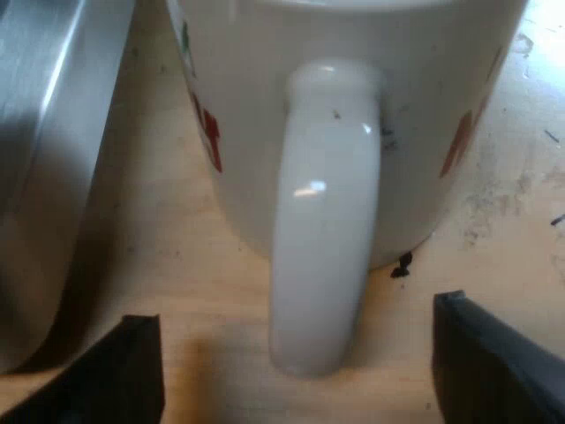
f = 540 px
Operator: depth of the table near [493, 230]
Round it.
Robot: about 7 inches
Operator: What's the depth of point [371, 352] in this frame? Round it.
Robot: about 6 inches
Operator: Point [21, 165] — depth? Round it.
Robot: about 5 inches
